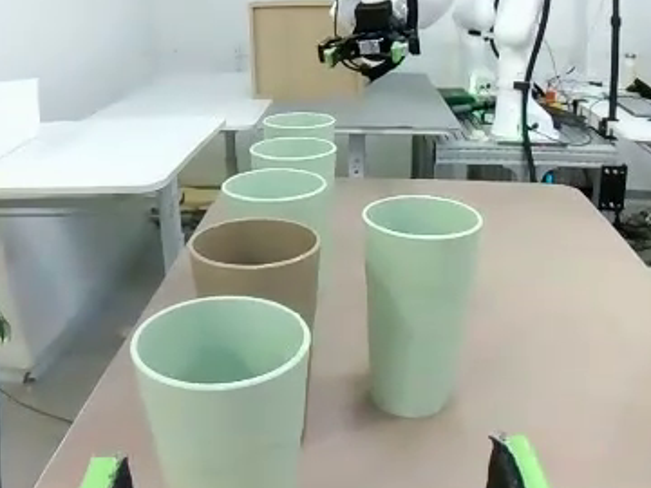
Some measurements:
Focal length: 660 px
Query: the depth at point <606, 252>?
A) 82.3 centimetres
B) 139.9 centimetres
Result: A
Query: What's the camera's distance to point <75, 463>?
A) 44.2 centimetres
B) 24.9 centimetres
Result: A
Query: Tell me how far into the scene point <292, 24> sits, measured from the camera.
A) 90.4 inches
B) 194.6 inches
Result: A
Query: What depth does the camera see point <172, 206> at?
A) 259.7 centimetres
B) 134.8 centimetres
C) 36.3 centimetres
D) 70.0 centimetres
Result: B
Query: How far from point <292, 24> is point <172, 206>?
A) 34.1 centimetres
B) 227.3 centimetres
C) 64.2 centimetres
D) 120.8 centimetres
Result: D
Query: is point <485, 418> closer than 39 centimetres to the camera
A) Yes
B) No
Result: B
